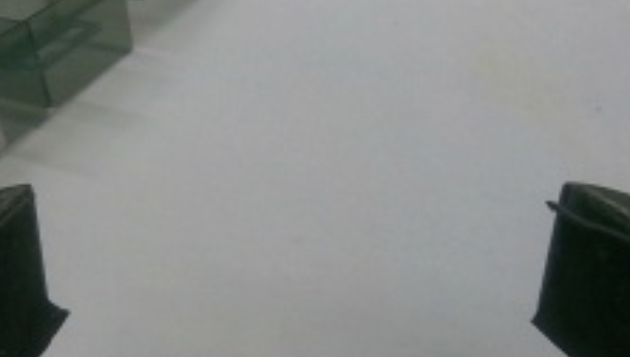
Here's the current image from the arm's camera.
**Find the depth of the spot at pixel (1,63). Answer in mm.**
216 mm

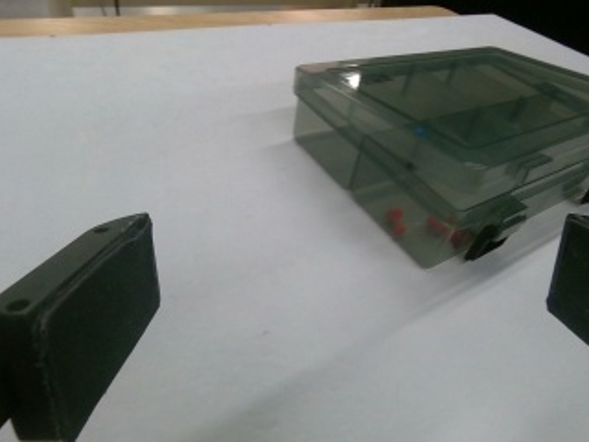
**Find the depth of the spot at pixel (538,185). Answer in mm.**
194 mm

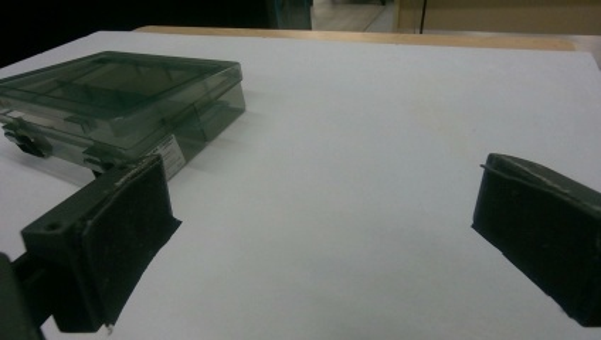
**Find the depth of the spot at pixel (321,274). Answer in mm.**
166 mm

